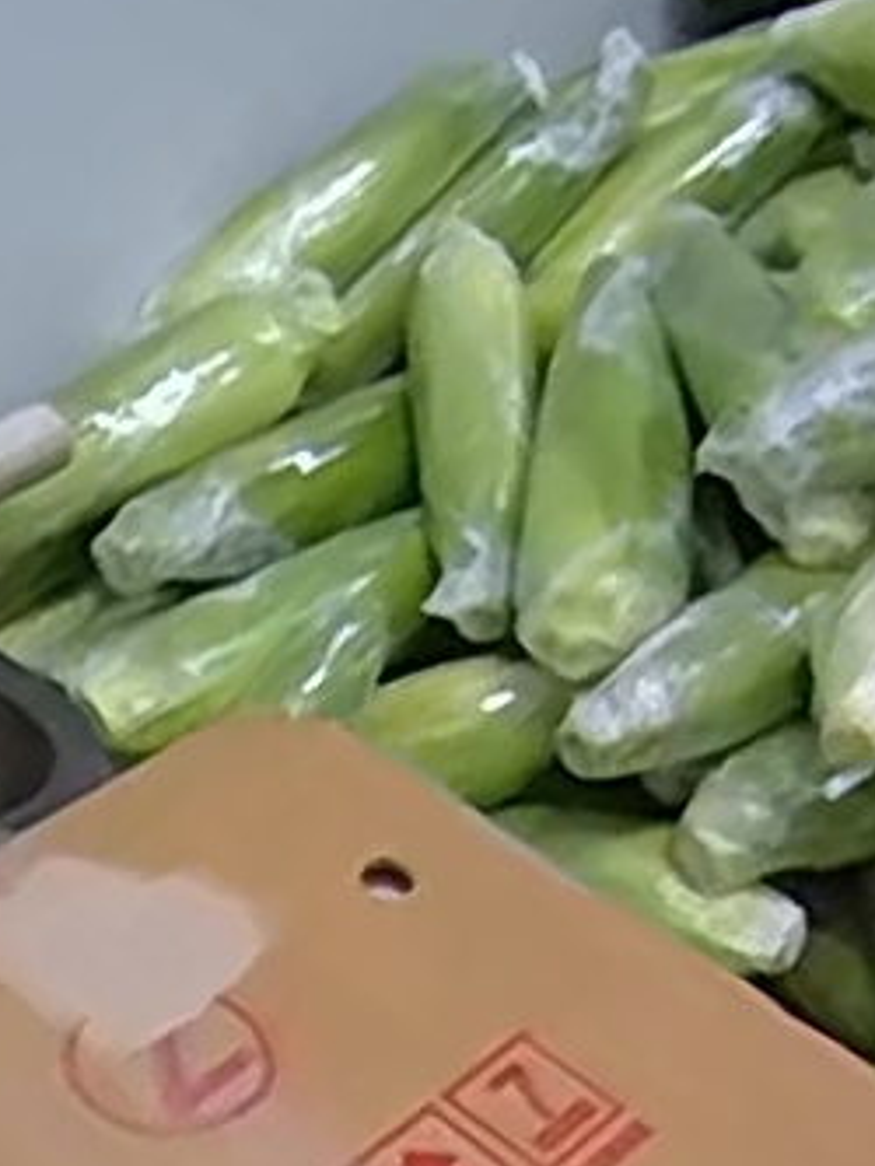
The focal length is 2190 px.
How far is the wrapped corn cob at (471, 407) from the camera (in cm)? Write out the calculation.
Edges: (471, 223), (471, 642)
Physical size ≈ 17.5 cm
Size in pixels = 642 - 223 = 419 px
Depth = focal length · physical size / size in pixels = 2190 · 17.5 / 419 = 91.5 cm
